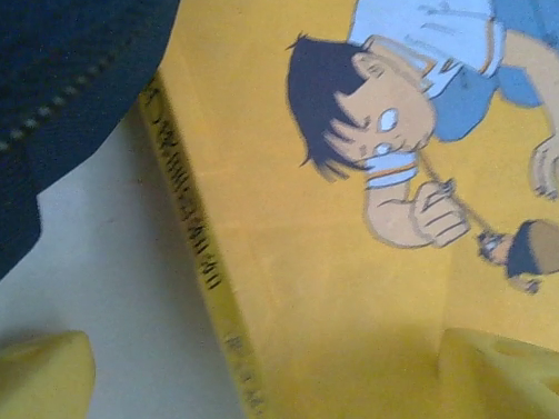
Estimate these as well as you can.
Operator: i need the depth for the surface at (40,308)
Robot: 9.2cm.
Operator: Estimate how far from the lens the surface at (418,242) is.
Robot: 9.8cm.
Operator: Judge whether the surface at (62,239) lies more than 20cm away from the camera.
Robot: No.
Operator: Report the depth value at the surface at (102,413).
Robot: 10.3cm.
Operator: i need the depth for the surface at (242,205)
Robot: 8.8cm.
Operator: Depth to the surface at (78,356), please.
Robot: 8.7cm.
